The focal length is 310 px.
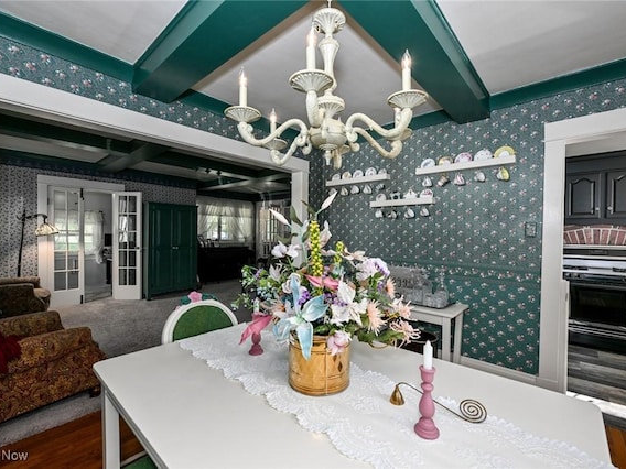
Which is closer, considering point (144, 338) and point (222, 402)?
point (222, 402)

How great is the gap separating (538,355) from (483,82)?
2.15 m

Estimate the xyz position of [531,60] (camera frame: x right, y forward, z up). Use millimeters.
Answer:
(1431, 2023, 1139)

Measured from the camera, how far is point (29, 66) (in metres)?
1.85

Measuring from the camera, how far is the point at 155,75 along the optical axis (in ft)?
6.55

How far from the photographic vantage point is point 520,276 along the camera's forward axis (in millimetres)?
2492

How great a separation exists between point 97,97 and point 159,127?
393 mm

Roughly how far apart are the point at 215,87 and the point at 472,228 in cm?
244

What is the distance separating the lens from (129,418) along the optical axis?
3.16 ft

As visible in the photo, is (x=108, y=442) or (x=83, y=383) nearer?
(x=108, y=442)

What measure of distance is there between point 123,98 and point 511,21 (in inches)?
95.7

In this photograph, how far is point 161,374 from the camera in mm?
1243

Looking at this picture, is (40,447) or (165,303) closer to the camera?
(40,447)

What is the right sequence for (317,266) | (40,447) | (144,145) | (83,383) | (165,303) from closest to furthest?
(317,266) < (40,447) < (83,383) < (144,145) < (165,303)

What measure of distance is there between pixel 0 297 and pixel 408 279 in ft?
13.7

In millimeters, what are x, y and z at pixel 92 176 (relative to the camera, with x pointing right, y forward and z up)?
(-3858, 5602, 1010)

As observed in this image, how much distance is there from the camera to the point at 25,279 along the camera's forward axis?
14.3 feet

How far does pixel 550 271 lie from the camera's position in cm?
233

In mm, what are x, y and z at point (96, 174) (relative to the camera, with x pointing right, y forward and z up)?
(-3807, 5639, 1056)

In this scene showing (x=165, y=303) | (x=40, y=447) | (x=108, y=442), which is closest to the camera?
(x=108, y=442)

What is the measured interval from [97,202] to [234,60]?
22.0 feet

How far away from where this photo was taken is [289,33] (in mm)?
1775

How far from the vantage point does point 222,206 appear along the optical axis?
8.43 meters
